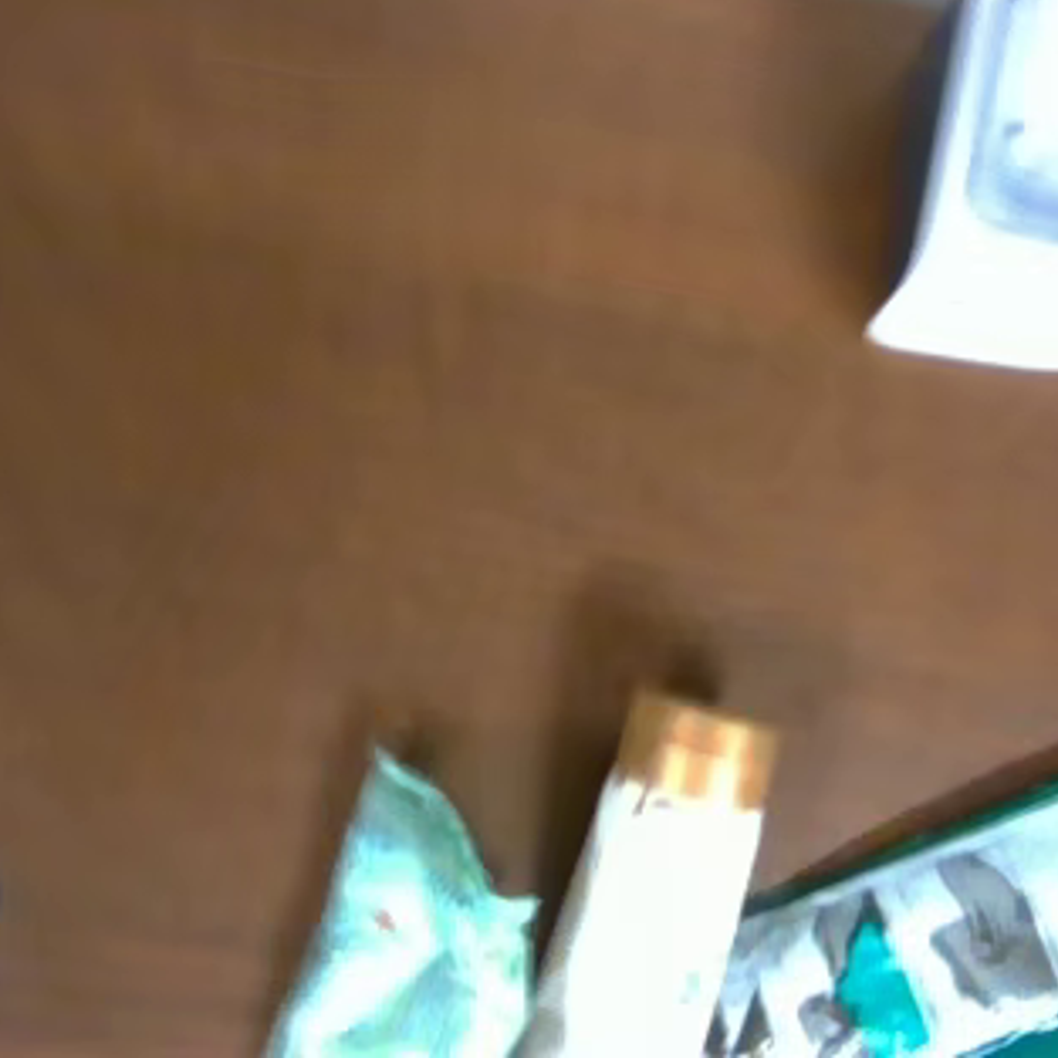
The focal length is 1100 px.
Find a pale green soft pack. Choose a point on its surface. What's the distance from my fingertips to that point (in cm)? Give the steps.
Where the fingertips would meet: at (529, 839), depth ~ 9.5 cm
Pale green soft pack: at (414, 978), depth ~ 33.6 cm
Forward = object depth - fingertip depth = 33.6 - 9.5 = 24.1 cm
Right of the fingertips ~ -3.8 cm
Down from the fingertips ~ 12.9 cm
Total distance = sqrt(forward**2 + right**2 + down**2) = sqrt(24.1**2 + (-3.8)**2 + 12.9**2) = 27.6 cm
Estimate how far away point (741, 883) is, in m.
0.35
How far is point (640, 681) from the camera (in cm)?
38.6
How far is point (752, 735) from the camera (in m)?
0.35
